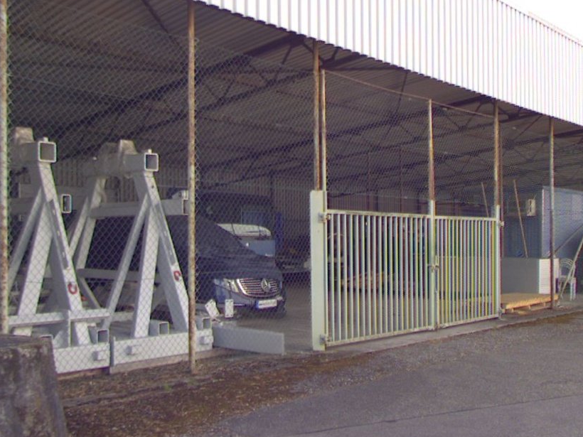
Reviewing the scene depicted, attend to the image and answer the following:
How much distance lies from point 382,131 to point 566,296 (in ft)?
26.9

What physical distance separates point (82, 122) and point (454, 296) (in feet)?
35.4

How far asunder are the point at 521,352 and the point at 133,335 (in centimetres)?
520

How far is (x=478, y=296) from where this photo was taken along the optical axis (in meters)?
12.6

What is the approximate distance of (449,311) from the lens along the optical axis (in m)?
11.8

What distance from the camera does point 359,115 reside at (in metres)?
21.0

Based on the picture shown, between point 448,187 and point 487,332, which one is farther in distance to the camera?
point 448,187

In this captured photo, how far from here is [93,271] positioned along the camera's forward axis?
9.89 metres

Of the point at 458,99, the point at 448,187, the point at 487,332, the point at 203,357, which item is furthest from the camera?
the point at 448,187

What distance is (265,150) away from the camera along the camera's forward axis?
2412 cm

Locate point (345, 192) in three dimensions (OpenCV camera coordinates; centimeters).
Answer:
(233, -106, 3128)

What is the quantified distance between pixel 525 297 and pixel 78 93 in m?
10.5

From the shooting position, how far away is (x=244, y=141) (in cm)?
2332

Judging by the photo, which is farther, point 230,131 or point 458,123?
point 458,123

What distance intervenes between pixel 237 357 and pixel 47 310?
229 cm

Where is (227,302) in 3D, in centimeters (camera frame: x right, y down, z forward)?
(-85, 107, 929)

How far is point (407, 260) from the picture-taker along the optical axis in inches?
422

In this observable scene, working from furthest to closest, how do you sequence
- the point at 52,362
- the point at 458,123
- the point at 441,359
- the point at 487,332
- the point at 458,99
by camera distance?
the point at 458,123 > the point at 458,99 > the point at 487,332 > the point at 441,359 > the point at 52,362

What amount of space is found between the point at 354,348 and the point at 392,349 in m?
0.49

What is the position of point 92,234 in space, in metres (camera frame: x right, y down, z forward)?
(-2.91, 0.22, 10.14)

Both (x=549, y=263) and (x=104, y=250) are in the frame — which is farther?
(x=549, y=263)

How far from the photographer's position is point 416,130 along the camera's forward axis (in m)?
24.0

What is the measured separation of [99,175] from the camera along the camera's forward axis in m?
9.71
